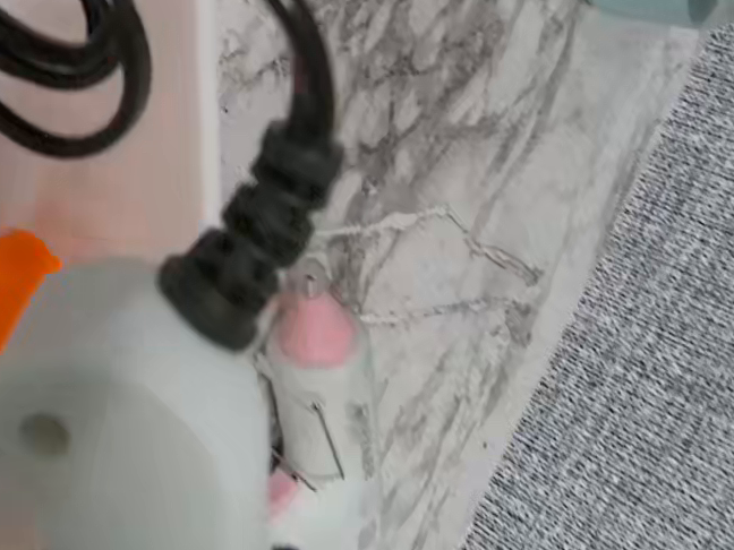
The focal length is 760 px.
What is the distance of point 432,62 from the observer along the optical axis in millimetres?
365

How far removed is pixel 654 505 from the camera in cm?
60.6

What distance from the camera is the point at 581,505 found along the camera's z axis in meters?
0.62

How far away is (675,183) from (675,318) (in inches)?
3.69

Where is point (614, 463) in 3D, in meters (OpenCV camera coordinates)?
(0.158, 0.117, 0.617)

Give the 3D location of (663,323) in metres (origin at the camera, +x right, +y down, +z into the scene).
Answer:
(0.196, 0.026, 0.627)

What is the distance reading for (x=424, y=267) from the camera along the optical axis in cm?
42.7

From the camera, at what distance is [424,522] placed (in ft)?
1.80

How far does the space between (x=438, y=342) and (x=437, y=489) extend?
0.397 ft

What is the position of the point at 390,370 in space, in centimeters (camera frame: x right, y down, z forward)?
(0.7, 4.6, 43.9)

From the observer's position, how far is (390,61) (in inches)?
13.28

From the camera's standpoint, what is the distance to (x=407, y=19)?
0.34 m

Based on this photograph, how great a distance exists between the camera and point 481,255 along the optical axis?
0.48 m

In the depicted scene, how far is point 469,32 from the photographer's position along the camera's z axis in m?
0.38
